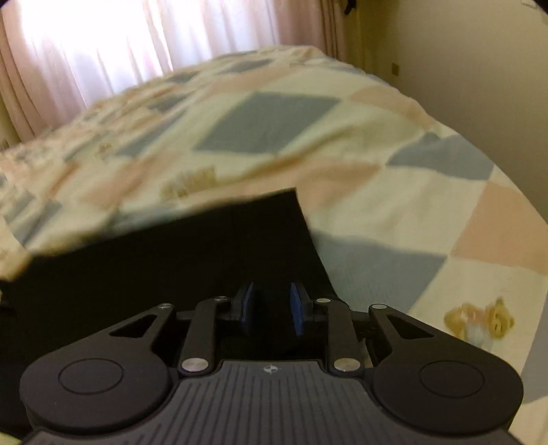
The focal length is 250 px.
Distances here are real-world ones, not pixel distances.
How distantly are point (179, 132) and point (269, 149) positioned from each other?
0.174 metres

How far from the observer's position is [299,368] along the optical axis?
55mm

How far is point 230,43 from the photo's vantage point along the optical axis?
1333 millimetres

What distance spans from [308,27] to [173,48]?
898 mm

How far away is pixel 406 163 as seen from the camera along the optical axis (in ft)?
0.906

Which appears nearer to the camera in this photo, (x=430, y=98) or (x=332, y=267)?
(x=332, y=267)

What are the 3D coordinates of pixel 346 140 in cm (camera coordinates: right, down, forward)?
(9.8, -12.0, 31.3)

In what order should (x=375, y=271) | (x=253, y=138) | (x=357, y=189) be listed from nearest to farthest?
(x=375, y=271) < (x=357, y=189) < (x=253, y=138)

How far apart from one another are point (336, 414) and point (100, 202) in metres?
0.422

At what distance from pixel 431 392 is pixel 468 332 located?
5.92 inches

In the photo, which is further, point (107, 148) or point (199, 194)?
point (107, 148)

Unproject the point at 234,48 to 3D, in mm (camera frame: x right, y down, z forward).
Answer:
(-243, -1205, 1364)

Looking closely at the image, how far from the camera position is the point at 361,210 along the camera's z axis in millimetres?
239

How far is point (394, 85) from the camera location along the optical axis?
1498 millimetres

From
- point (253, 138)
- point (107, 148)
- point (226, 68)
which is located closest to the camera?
point (253, 138)

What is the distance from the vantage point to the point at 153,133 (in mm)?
445

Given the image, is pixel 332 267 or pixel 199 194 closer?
pixel 332 267

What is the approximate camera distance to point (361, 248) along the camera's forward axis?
0.682 feet

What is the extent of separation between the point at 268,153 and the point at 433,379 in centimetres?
31.4

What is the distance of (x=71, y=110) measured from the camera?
131.1 cm

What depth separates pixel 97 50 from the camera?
109.6 centimetres

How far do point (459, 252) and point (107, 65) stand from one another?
201.0cm

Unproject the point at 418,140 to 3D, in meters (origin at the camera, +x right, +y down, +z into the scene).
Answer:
(0.208, -0.130, 0.306)
